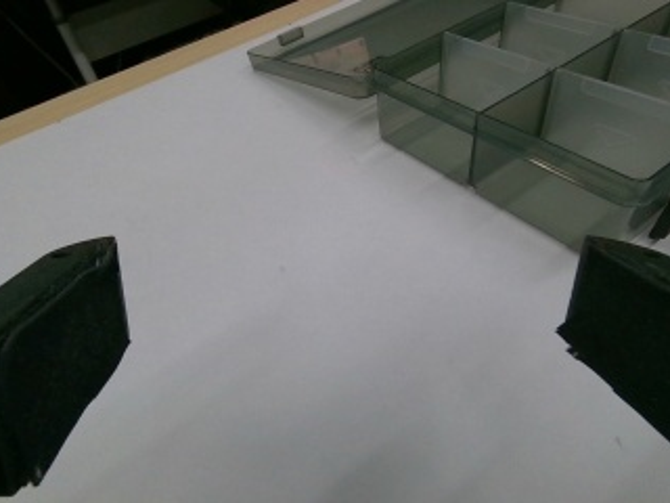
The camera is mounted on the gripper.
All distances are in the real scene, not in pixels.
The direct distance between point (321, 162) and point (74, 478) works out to 175 mm.
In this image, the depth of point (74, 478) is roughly 142 mm.
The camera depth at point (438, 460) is 136 mm.
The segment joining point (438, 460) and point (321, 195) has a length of 131 mm.
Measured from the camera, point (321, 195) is 224 mm away.
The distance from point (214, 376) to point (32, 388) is 103 mm.
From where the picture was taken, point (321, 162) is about 243 mm away.
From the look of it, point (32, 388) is 63 mm from the camera.
